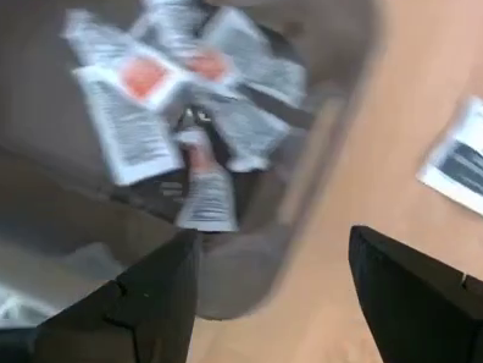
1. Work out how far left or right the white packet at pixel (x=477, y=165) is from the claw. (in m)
Right 0.128 m.
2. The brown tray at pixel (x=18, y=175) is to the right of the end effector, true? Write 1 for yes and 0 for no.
0
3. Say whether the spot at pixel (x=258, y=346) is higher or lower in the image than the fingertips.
Lower.
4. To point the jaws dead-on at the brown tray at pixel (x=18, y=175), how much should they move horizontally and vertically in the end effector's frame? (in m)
Left 0.130 m, down 0.021 m.
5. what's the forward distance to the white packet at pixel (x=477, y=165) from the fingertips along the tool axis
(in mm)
Roughly 116 mm.
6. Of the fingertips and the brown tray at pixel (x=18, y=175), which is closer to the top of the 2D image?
The brown tray at pixel (x=18, y=175).
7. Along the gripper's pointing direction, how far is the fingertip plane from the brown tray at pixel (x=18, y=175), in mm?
Roughly 106 mm.
